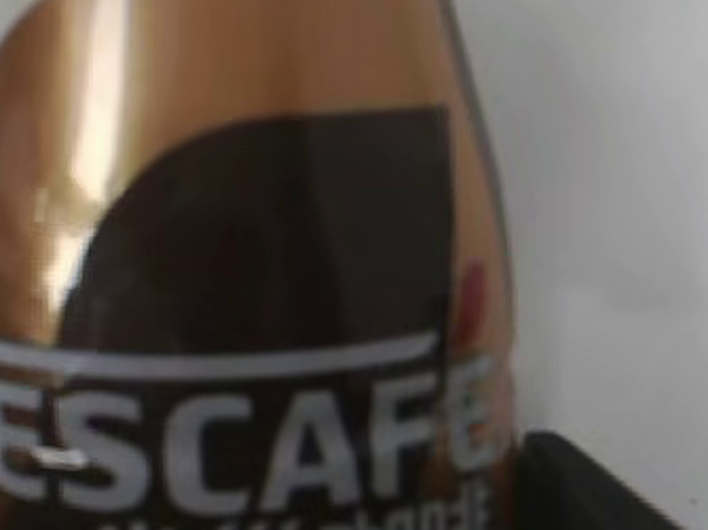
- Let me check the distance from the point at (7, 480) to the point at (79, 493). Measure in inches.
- 0.3 inches
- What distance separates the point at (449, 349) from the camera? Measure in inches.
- 3.5 inches
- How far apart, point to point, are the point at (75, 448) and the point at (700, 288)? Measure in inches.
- 3.5 inches
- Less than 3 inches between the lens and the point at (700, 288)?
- No
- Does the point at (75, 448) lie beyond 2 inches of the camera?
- Yes
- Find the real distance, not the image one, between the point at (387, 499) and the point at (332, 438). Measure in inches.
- 0.3 inches
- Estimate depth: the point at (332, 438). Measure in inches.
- 3.3 inches
